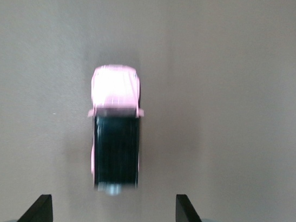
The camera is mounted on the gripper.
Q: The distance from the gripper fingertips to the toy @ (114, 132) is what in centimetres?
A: 5.7
